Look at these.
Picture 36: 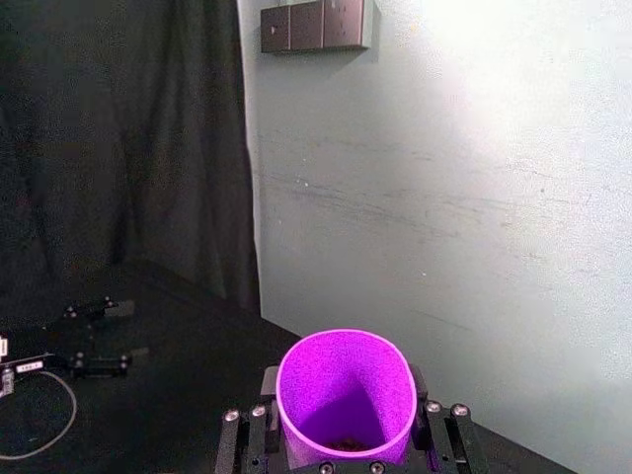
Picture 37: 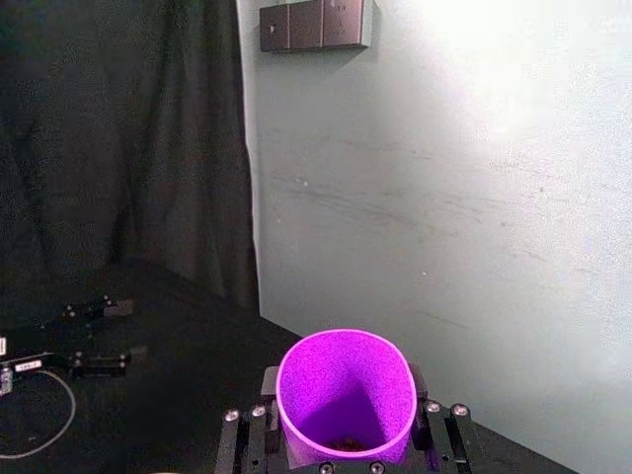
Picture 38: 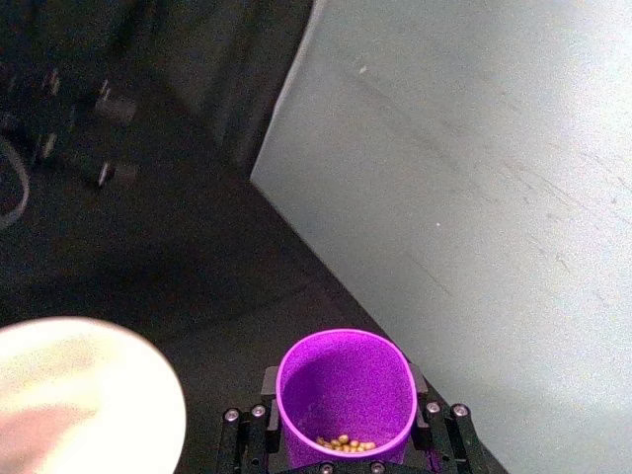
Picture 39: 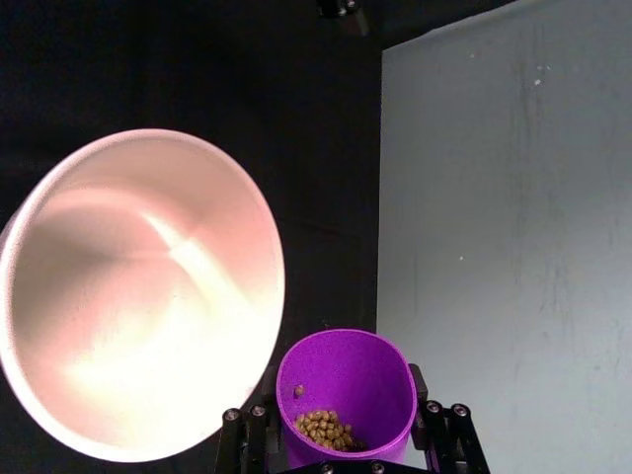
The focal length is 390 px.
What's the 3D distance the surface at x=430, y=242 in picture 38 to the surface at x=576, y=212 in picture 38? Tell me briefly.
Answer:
Somewhere around 9.6 inches.
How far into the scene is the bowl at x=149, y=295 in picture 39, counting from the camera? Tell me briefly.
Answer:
The depth is 8.5 inches.
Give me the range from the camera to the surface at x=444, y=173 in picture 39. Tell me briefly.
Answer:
Roughly 30.5 inches.
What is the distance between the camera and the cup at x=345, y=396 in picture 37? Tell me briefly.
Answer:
Close to 6.6 inches.
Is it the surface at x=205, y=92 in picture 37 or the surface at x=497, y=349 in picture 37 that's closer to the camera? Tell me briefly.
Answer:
The surface at x=497, y=349 in picture 37 is nearer the lens.
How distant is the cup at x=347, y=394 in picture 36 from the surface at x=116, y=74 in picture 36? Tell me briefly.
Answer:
Around 34.2 inches.
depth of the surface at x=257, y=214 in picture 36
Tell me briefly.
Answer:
Close to 41.6 inches.
